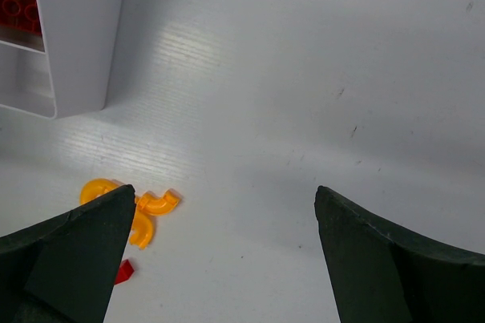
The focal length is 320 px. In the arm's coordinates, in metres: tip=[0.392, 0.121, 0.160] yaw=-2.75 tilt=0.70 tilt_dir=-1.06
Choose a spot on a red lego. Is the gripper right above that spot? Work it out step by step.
Red lego: pixel (12, 7)
Spot straight below the gripper: (246, 145)
Error right in the image ≈ -0.191 m
Error up in the image ≈ 0.118 m
Image right, in the arm's axes = (cos(yaw), sin(yaw)) = (cos(-2.75), sin(-2.75)) = (-0.924, -0.382)
Image up, in the arm's axes = (-sin(yaw), cos(yaw)) = (0.382, -0.924)
Move = error right · image right + error up · image up = -0.191 · (-0.924, -0.382) + 0.118 · (0.382, -0.924) = (0.222, -0.036) m
Target = tip + move = (0.392, 0.121) + (0.222, -0.036) = (0.614, 0.085) m
Length of the move = √(0.222² + (-0.036)²) = 0.225 m
Lined up (within 0.02 m)? 0.225 ≥ 0.02, so no
